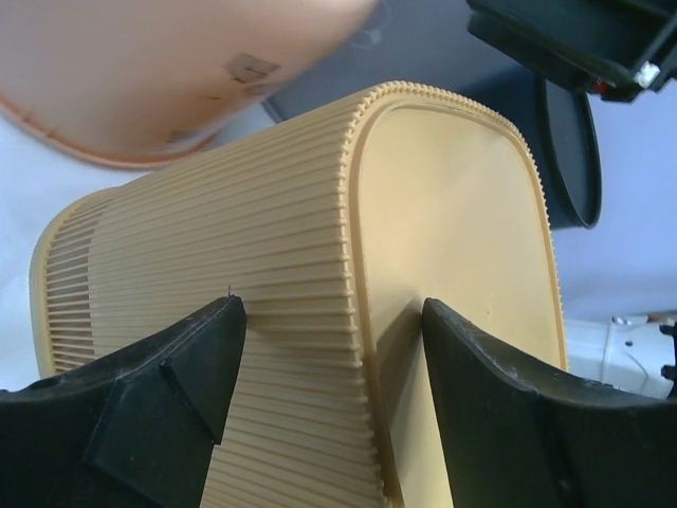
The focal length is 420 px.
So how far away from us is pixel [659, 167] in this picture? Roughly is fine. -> Roughly 23in.
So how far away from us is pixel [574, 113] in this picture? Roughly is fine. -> Roughly 22in.
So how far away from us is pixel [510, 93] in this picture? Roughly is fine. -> Roughly 18in.
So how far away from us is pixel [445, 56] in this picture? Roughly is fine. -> Roughly 15in.
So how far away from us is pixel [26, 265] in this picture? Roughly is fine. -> Roughly 12in.
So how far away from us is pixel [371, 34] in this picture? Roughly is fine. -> Roughly 15in.
